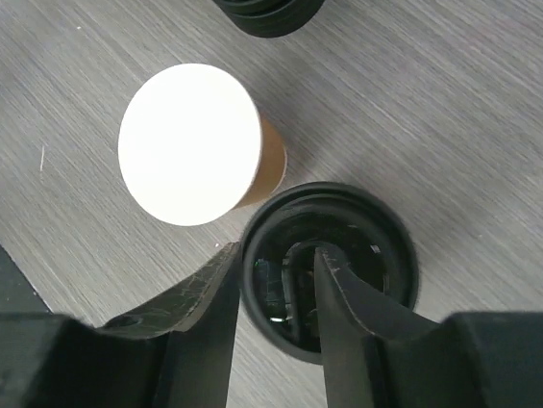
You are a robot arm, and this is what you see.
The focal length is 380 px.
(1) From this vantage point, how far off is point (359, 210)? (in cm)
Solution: 17 centimeters
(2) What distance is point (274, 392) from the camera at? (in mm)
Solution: 289 millimeters
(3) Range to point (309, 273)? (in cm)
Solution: 17 centimeters
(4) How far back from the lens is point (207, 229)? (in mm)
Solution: 307 millimeters
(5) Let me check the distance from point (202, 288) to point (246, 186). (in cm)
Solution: 10 centimeters
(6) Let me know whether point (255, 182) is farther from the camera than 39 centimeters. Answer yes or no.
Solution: no
